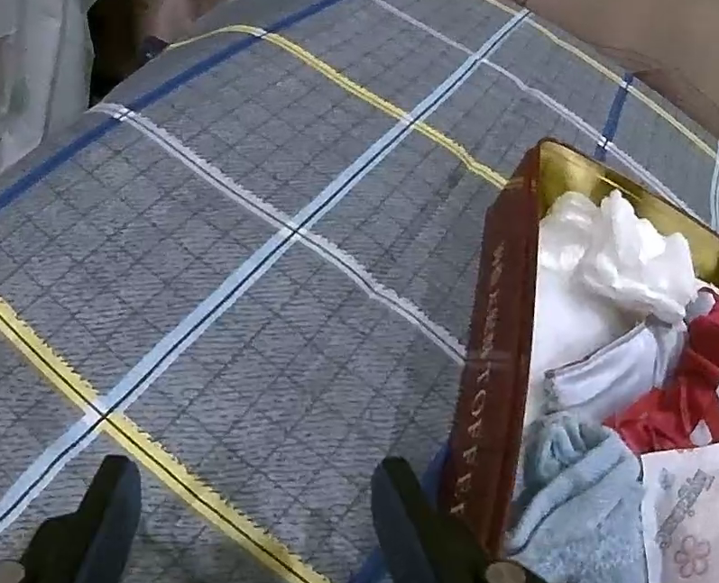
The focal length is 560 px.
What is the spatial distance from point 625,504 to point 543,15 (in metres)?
0.437

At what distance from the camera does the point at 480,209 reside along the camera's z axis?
27.5 cm

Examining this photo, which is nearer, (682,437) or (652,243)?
(682,437)

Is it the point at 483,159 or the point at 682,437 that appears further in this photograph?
the point at 483,159

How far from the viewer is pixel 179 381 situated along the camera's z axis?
0.602 feet

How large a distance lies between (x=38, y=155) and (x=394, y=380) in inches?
7.33

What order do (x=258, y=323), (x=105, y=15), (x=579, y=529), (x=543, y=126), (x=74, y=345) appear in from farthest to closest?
(x=105, y=15)
(x=543, y=126)
(x=258, y=323)
(x=74, y=345)
(x=579, y=529)

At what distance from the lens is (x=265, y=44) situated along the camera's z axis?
11.87 inches

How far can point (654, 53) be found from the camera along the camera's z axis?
40.7 cm

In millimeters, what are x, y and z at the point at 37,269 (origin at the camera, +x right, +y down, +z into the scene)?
(-123, -10, 188)

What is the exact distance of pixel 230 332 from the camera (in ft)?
0.654

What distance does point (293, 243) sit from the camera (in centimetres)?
22.9

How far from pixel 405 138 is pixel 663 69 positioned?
304 mm

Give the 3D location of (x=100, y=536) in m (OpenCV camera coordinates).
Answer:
(-0.043, 0.043, 0.081)

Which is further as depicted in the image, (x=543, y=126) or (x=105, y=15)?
(x=105, y=15)

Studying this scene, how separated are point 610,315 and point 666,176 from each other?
0.711 ft

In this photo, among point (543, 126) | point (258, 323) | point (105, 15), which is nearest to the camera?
point (258, 323)

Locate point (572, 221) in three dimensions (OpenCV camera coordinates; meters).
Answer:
(0.097, -0.032, 0.237)

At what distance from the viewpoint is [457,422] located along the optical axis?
0.204 metres

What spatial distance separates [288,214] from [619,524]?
0.178m

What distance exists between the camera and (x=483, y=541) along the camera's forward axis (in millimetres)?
144

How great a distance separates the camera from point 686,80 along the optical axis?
405mm

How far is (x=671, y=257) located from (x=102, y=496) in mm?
227
